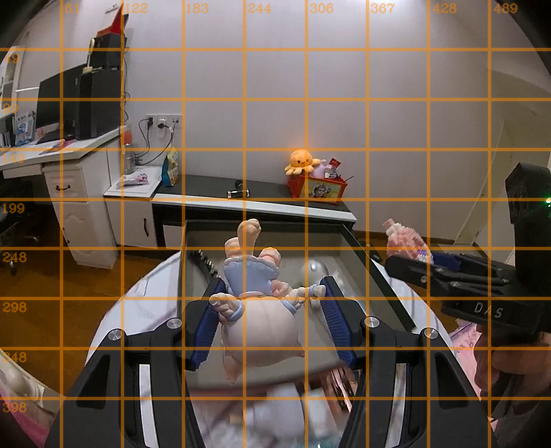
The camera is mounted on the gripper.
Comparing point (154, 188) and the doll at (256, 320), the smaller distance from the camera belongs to the doll at (256, 320).
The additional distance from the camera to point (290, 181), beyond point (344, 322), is 1.30 m.
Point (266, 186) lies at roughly 1.35 m from the camera.
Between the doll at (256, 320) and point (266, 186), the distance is 1.29 m.
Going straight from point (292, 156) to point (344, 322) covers 1.24 m.
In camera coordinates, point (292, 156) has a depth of 1.22 m.
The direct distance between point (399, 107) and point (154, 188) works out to 1.74 m.
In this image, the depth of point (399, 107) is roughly 1.18 m.
